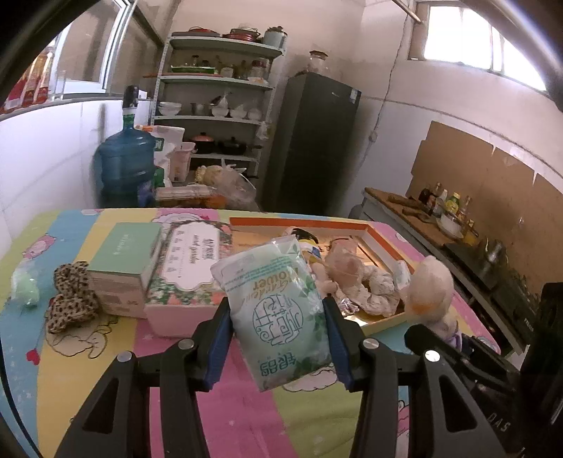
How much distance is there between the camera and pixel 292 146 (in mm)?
1701

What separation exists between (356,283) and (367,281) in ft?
0.15

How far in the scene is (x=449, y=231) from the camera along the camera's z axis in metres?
0.86

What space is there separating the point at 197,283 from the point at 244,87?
203.3 centimetres

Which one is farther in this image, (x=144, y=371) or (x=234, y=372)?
(x=234, y=372)

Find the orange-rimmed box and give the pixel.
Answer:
(302,223)

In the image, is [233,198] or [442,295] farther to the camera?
[233,198]

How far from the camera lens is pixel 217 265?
0.11 m

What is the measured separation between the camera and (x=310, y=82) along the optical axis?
53.76 inches

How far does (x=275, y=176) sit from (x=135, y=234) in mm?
1884

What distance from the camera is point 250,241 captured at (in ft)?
1.14

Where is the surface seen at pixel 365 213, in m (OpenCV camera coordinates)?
(0.512, -0.197, 1.202)

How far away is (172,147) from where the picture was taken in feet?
3.39

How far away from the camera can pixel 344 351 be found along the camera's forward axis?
0.08 m

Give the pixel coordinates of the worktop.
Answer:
[106,352]

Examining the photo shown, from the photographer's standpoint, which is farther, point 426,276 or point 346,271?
point 346,271

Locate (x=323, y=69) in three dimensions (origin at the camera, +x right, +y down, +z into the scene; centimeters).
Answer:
(43.5, -174.3, 157.0)

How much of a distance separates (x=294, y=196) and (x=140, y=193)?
1.45 meters

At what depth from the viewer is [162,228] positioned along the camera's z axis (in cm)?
22.4
